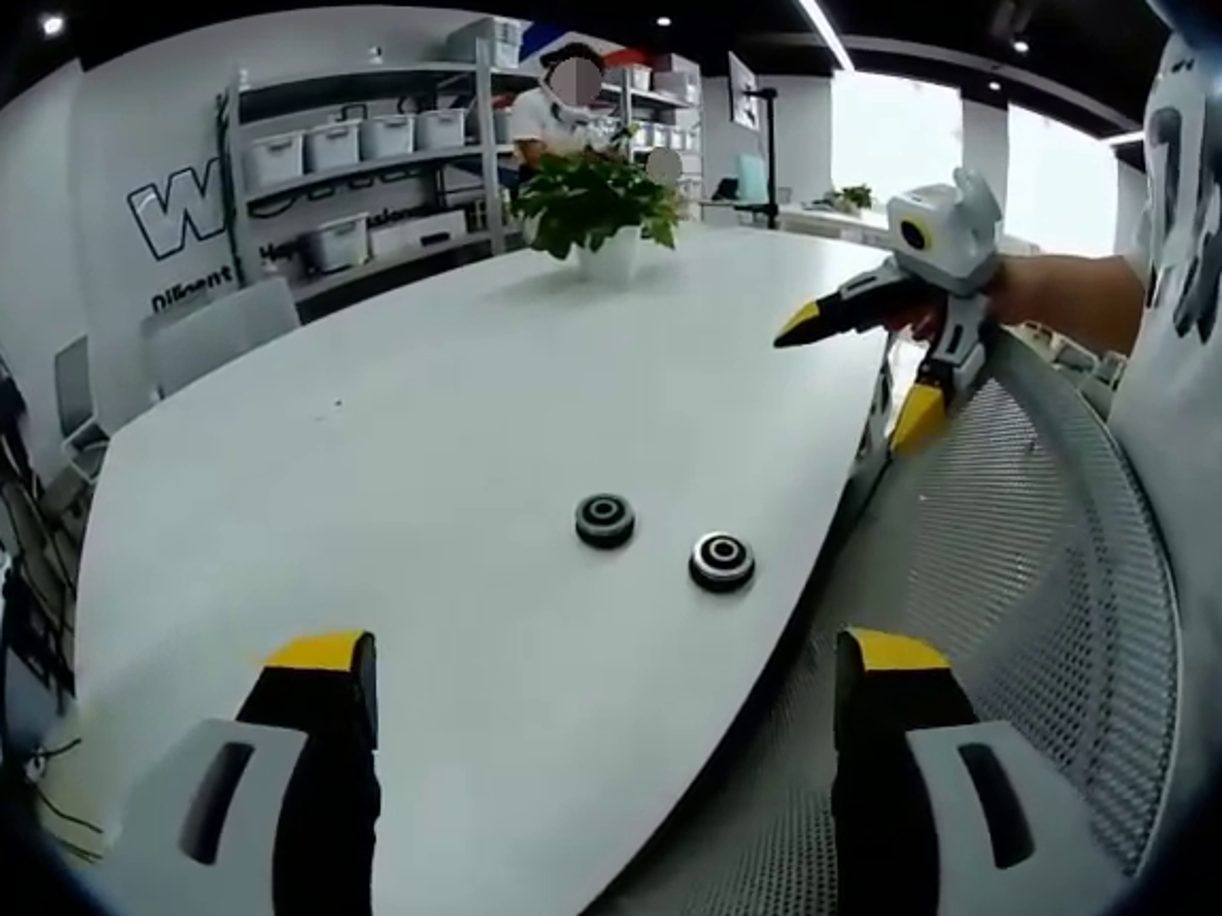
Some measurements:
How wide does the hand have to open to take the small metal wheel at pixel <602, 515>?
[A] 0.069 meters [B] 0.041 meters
B
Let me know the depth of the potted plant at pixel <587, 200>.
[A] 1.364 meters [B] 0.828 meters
B
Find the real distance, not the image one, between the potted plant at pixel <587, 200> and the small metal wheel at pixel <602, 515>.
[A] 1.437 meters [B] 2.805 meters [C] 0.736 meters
C
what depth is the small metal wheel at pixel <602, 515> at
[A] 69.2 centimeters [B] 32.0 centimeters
B
